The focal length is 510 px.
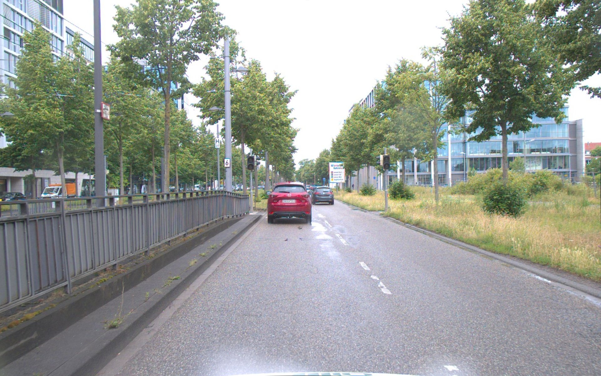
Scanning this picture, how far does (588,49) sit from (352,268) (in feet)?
25.6

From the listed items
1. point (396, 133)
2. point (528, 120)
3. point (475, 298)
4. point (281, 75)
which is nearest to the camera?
point (475, 298)

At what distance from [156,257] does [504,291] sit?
5378mm

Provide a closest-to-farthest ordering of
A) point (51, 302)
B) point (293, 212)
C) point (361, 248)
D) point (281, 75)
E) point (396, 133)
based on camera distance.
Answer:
point (51, 302) < point (361, 248) < point (293, 212) < point (281, 75) < point (396, 133)

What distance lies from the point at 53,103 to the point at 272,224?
16402 millimetres

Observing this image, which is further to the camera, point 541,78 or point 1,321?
point 541,78

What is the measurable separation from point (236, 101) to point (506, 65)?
15.1 meters

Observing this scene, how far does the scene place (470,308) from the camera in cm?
645

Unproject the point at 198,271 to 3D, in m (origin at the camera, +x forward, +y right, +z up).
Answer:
(8.47, -1.80, -1.39)

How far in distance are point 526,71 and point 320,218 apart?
10603 millimetres

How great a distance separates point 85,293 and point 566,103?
19.3 m

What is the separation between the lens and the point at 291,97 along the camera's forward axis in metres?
32.1

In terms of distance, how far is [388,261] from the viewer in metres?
10.5

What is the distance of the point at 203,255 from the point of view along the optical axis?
9891 mm

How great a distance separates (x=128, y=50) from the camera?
430 inches

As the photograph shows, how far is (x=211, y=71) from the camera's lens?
2977 centimetres

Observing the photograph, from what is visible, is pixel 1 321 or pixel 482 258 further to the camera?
pixel 482 258

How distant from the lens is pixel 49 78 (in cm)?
2921

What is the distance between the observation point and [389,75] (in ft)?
135

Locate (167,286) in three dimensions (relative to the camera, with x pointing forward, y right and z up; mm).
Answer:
(6968, -1894, -1328)

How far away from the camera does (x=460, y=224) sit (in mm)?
15248

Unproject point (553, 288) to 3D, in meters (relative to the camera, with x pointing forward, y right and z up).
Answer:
(7.79, 3.83, -1.53)

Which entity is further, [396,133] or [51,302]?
[396,133]
